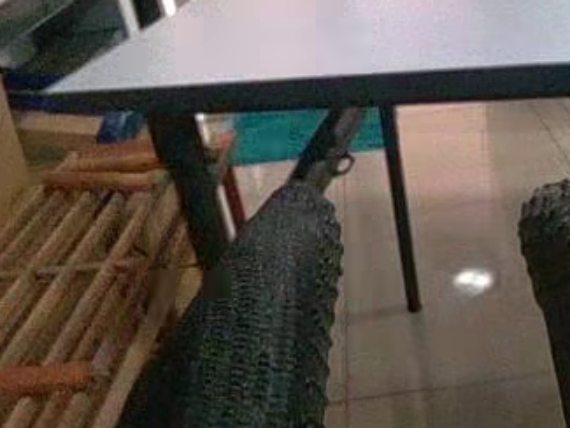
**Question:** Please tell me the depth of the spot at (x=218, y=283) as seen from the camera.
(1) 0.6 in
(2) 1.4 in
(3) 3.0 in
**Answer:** (3)

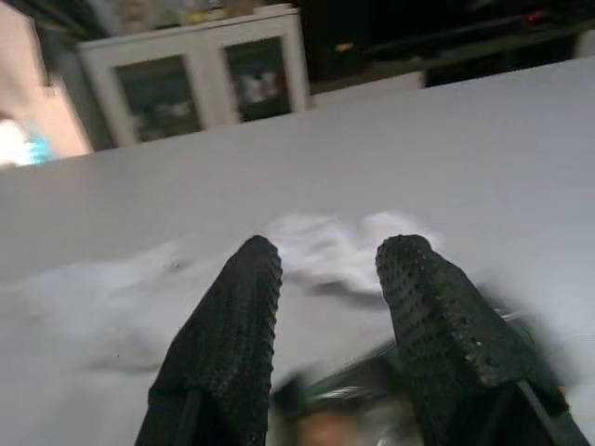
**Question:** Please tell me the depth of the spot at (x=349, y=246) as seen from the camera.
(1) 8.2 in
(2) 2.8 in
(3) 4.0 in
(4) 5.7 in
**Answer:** (1)

